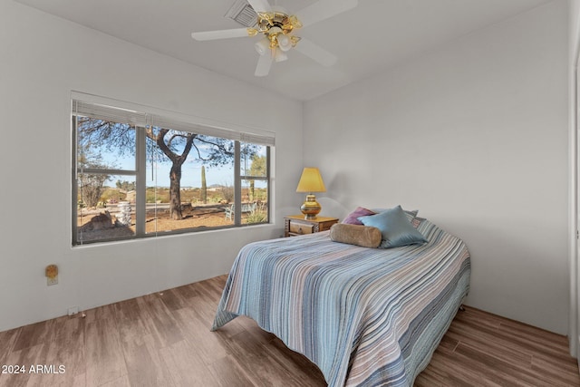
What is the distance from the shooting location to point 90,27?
2277 millimetres

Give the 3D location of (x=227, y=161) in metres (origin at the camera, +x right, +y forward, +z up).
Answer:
(-0.88, 3.45, 0.44)

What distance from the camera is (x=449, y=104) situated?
2.53 m

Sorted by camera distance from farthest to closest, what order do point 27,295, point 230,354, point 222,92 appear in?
point 222,92, point 27,295, point 230,354

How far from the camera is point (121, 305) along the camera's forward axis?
2.38m

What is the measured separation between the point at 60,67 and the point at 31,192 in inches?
43.6

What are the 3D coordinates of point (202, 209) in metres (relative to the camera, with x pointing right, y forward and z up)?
(-1.16, 3.26, -0.22)

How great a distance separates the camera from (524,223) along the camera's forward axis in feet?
6.92

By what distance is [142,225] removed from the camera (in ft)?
8.96

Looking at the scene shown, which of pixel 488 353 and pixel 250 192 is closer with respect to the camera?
pixel 488 353

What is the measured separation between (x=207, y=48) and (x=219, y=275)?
266cm

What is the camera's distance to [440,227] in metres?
2.59

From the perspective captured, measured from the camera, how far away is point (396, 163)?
2949mm

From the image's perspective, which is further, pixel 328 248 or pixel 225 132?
pixel 225 132

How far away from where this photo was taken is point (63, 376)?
1482 millimetres

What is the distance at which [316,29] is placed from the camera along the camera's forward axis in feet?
7.45

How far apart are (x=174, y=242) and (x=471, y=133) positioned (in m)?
3.32

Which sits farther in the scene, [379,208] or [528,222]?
[379,208]

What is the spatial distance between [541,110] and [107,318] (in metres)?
4.08

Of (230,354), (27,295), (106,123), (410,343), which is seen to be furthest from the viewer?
(106,123)

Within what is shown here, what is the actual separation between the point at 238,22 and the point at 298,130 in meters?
2.09

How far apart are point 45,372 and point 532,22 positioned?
440 cm

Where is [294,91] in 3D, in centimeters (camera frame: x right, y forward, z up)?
(6, 370, 152)
